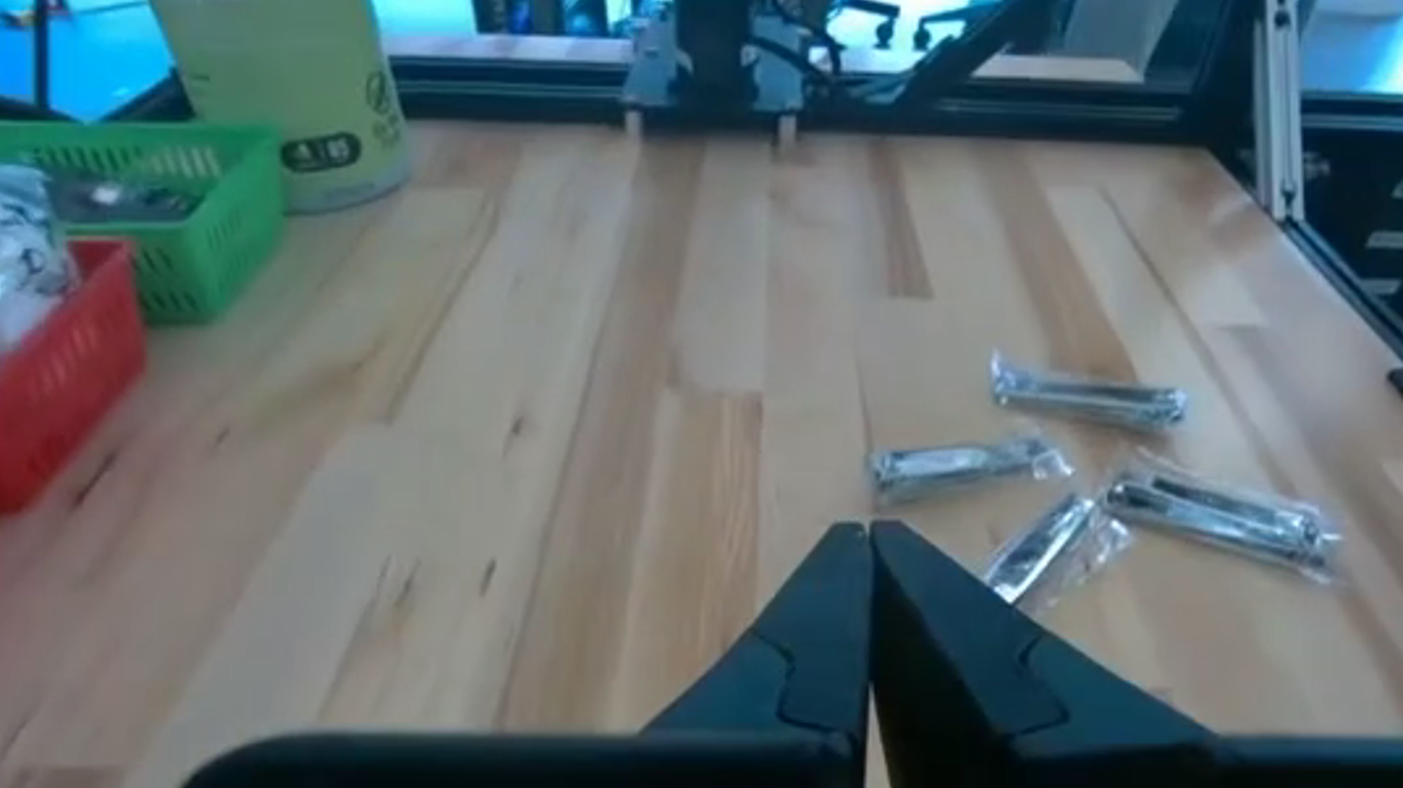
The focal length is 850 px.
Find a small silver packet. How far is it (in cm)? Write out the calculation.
Position in the image: (1129, 407)
Edges: (990, 376), (1185, 416)
Span in pixels = √((1185 - 990)² + (416 - 376)²) = 199 px
Physical span ≈ 8.5 cm
Distance = focal length · physical span / span in pixels = 850 · 8.5 / 199 = 36.3 cm
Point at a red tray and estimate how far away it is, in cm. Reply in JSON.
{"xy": [30, 409], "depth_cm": 29.9}
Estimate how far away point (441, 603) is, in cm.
28.7
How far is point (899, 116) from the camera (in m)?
0.607
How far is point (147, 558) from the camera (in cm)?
29.6
